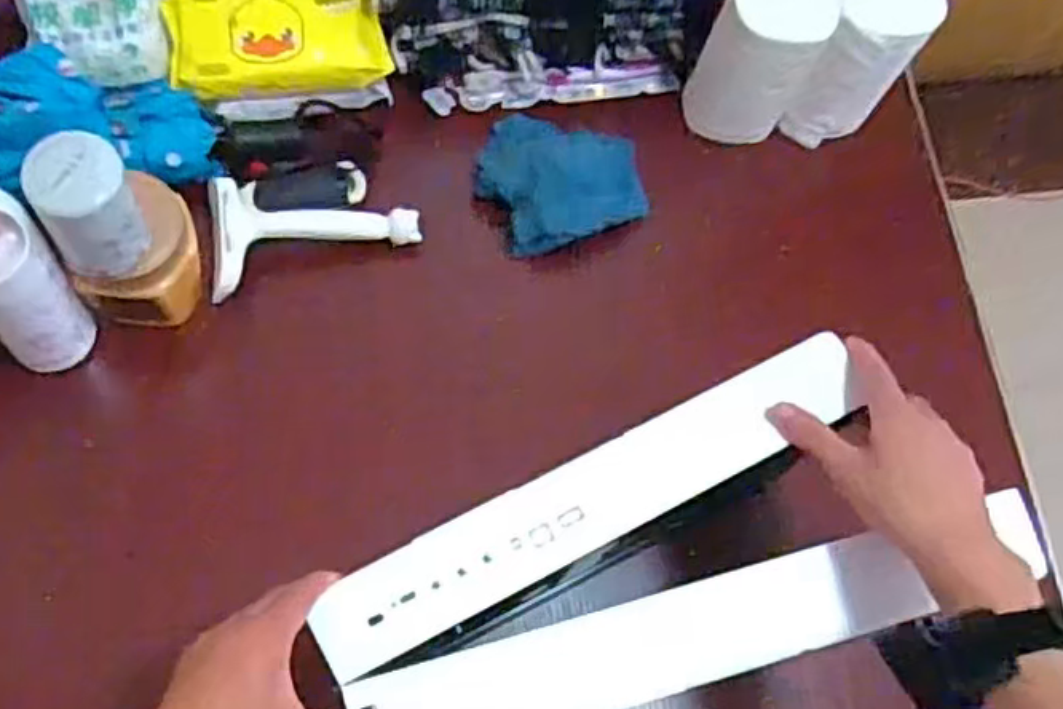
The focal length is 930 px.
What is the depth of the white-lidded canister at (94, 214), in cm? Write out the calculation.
Opposite edges: (51, 135), (127, 278)
True size ≈ 11.2 cm
Apparent size = √((127 - 51)² + (278 - 135)²) = 162 px
Depth = focal length · true size / apparent size = 930 · 11.2 / 162 = 64.3 cm
